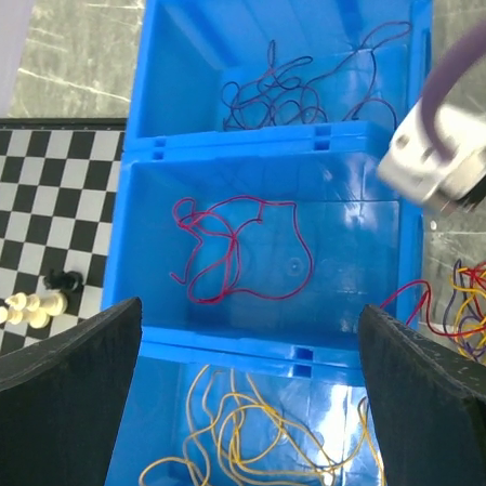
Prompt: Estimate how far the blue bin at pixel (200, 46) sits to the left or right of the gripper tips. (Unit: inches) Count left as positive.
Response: 2.5

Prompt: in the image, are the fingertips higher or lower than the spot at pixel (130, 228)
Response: lower

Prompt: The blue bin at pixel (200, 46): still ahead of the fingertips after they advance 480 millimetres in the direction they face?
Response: nope

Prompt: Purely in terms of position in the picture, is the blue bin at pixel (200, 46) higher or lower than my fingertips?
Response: higher

